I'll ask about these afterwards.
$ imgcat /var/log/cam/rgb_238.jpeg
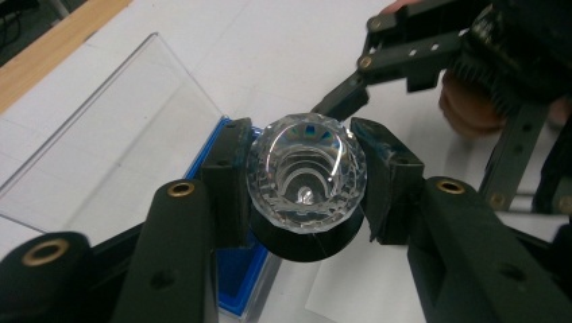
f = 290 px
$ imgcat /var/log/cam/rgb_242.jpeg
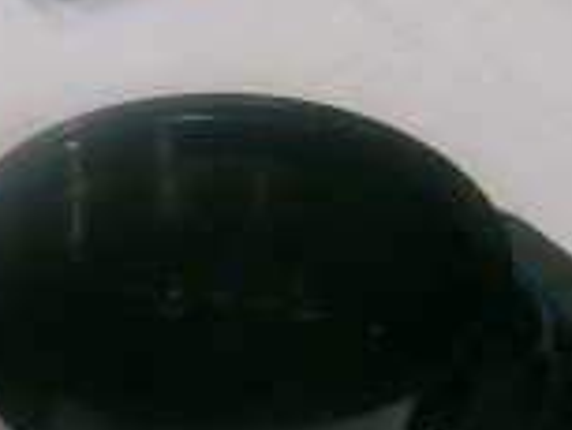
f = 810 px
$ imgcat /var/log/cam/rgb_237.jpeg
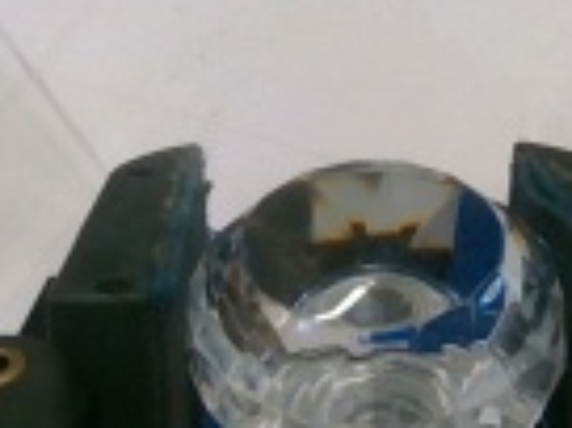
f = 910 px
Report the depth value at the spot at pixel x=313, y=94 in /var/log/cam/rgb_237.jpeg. 32.3 cm.
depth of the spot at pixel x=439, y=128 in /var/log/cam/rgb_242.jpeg 21.7 cm.
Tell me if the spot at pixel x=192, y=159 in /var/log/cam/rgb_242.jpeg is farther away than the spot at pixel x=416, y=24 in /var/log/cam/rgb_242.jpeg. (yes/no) No.
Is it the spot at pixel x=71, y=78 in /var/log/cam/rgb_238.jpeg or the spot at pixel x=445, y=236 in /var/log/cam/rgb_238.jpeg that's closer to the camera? The spot at pixel x=445, y=236 in /var/log/cam/rgb_238.jpeg.
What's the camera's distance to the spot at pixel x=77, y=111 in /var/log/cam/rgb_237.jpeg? 32.3 cm.
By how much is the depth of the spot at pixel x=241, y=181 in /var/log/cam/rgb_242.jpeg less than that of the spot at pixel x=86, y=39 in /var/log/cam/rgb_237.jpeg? 25.7 cm.
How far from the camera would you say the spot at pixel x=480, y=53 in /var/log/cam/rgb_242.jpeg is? 24.4 cm.
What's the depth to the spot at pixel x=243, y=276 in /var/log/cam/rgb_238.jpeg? 18.6 cm.
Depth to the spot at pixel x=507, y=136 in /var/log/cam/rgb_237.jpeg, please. 30.6 cm.
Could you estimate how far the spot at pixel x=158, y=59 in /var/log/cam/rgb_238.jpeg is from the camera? 20.1 cm.
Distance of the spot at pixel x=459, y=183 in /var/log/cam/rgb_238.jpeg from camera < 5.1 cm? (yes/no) No.
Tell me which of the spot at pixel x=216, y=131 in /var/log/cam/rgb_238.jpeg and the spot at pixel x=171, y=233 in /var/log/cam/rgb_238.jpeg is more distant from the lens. The spot at pixel x=216, y=131 in /var/log/cam/rgb_238.jpeg.
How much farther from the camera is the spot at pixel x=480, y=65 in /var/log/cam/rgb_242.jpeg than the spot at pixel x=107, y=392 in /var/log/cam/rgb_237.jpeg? 15.9 cm.
